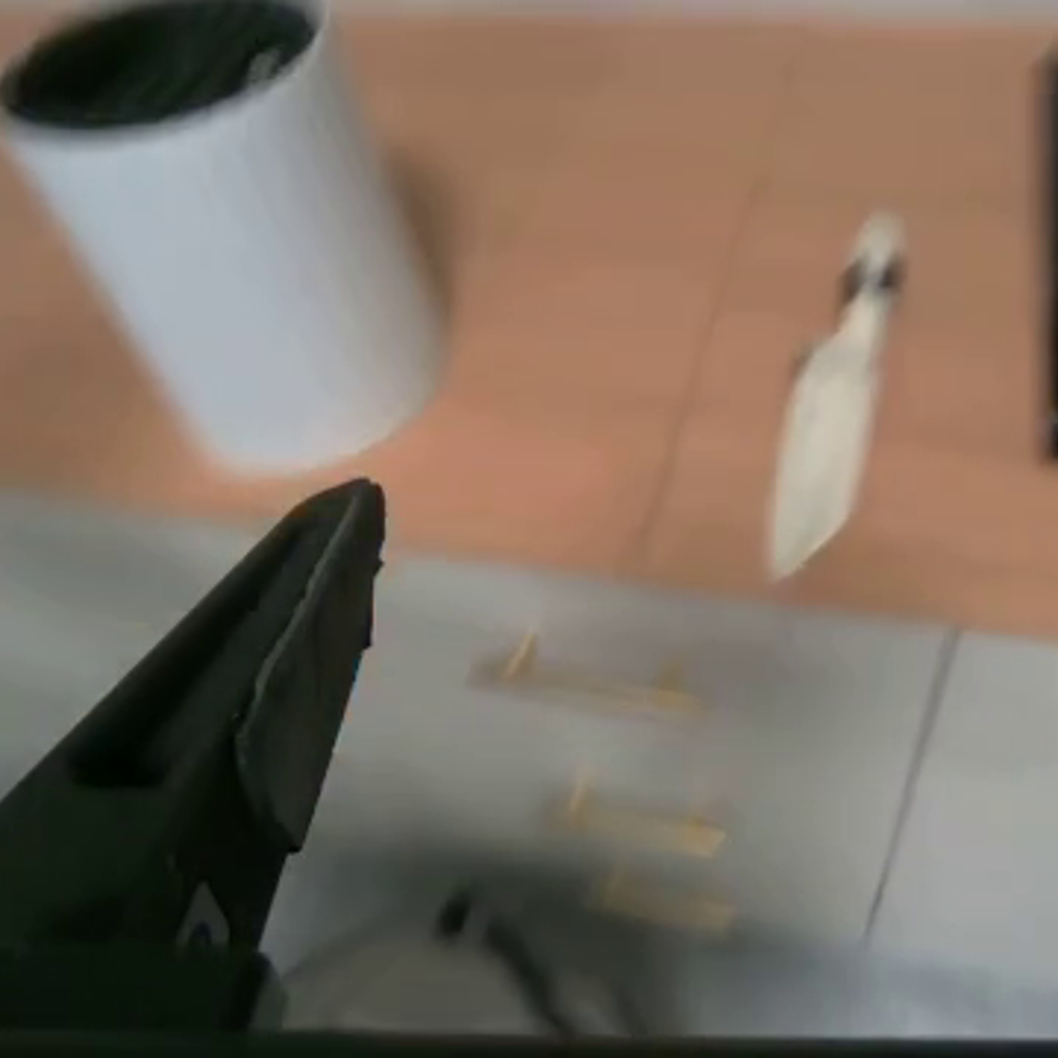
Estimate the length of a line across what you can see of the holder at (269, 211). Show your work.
Physical size ≈ 14.6 cm
Opposite edges: (100, 290), (383, 159)
Apparent size = sqrt((383 - 100)^2 + (290 - 159)^2) = 312 px
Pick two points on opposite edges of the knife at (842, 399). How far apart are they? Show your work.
Physical size ≈ 4.3 cm
Opposite edges: (791, 389), (875, 406)
Apparent size = sqrt((875 - 791)^2 + (406 - 389)^2) = 86 px
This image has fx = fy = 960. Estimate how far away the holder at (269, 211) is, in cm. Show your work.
Distance = focal length * physical size / apparent size = 960 * 14.6 / 312 = 44.9 cm
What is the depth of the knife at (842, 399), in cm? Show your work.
Distance = focal length * physical size / apparent size = 960 * 4.3 / 86 = 48.0 cm
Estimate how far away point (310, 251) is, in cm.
45.4
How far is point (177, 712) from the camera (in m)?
0.089
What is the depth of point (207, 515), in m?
0.501
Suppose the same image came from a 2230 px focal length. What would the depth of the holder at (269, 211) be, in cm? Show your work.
Distance = focal length * physical size / apparent size = 2230 * 14.6 / 312 = 104.4 cm
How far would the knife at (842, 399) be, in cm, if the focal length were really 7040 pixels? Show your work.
Distance = focal length * physical size / apparent size = 7040 * 4.3 / 86 = 352.0 cm
